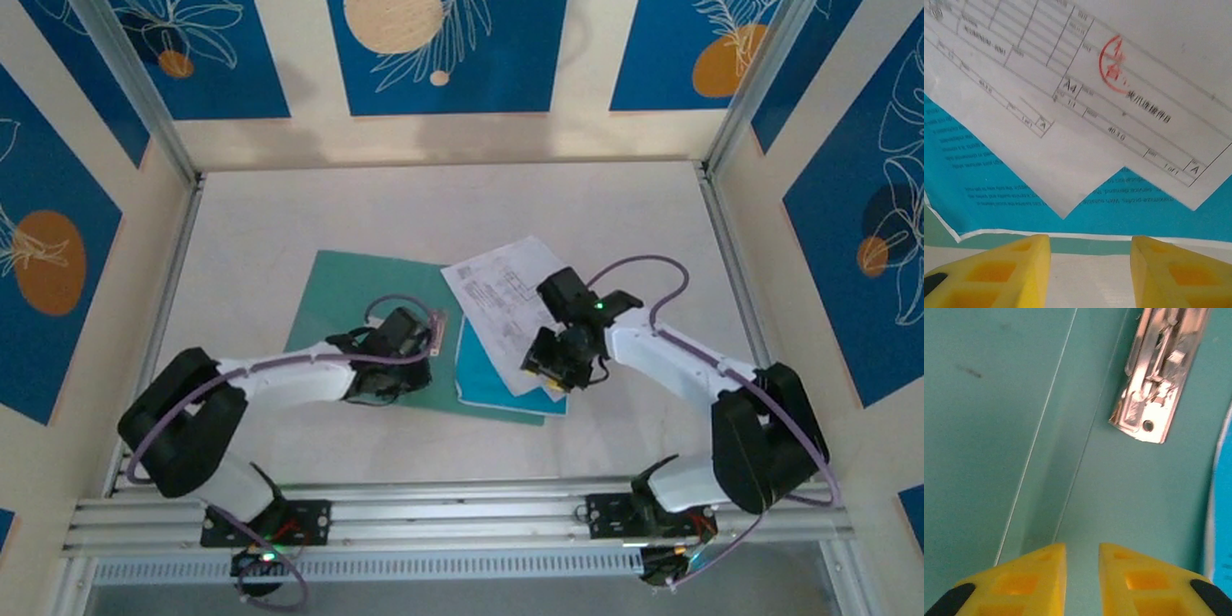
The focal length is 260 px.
The round red stamp at 1113,60: how far in front of the fingers, along the direction the hand points? Tell me briefly.
Answer: I'd say 0.048 m.
How far is the round red stamp at 1113,60 displaced sideways from the gripper fingers? Tell me briefly.
Answer: 0.010 m right, more or less.
Up or down from the gripper's aim in the wrist cam: how far to the round red stamp at 1113,60? Tell me briefly.
Answer: Target offset 0.060 m up.
